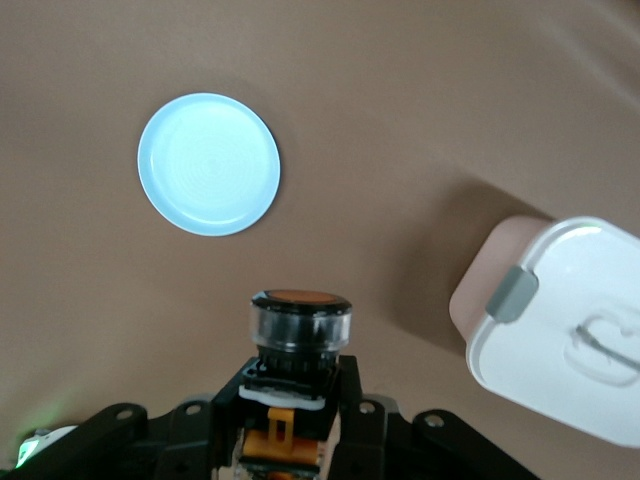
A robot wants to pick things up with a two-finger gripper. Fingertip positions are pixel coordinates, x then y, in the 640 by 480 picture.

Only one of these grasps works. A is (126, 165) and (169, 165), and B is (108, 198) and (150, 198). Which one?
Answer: A

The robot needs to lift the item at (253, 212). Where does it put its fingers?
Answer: [[131, 167], [163, 166]]

